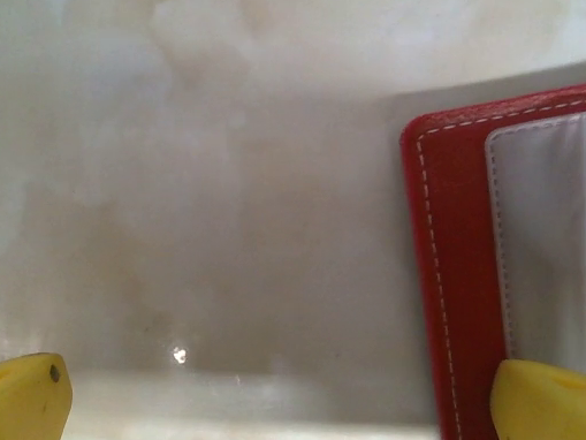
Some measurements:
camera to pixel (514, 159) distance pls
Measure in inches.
around 3.5 inches
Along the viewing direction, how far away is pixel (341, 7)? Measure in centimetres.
around 8.7 centimetres
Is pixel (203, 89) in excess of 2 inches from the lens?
yes
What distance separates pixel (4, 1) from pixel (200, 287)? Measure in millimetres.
around 70 millimetres
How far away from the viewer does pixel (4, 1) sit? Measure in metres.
around 0.087 metres
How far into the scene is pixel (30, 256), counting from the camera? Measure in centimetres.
around 9.7 centimetres
